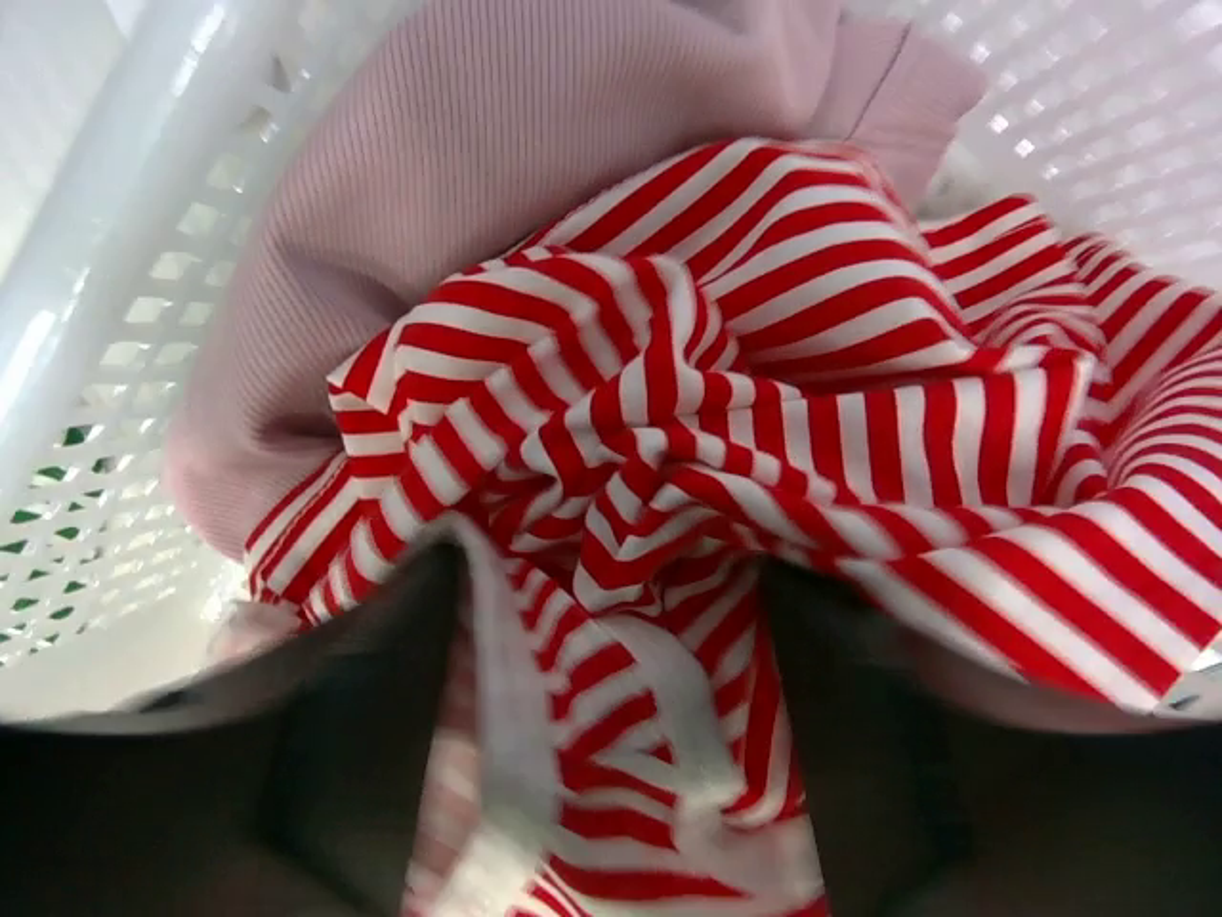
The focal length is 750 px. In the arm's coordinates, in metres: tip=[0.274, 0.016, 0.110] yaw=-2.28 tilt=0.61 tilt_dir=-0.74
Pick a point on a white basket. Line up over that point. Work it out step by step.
White basket: pixel (1100, 115)
Where the gripper would land: (609, 564)
Error right in the image ≈ 0.126 m
Error up in the image ≈ 0.093 m
Image right, in the arm's axes = (cos(yaw), sin(yaw)) = (cos(-2.28), sin(-2.28)) = (-0.651, -0.759)
Image up, in the arm's axes = (-sin(yaw), cos(yaw)) = (0.759, -0.651)
Move = error right × image right + error up × image up = 0.126 × (-0.651, -0.759) + 0.093 × (0.759, -0.651) = (-0.011, -0.156) m
New position = tip + move = (0.274, 0.016) + (-0.011, -0.156) = (0.263, -0.140) m
Distance to move = √((-0.011)² + (-0.156)²) = 0.156 m
Already lined up (within 0.02 m)? 0.156 ≥ 0.02, so no
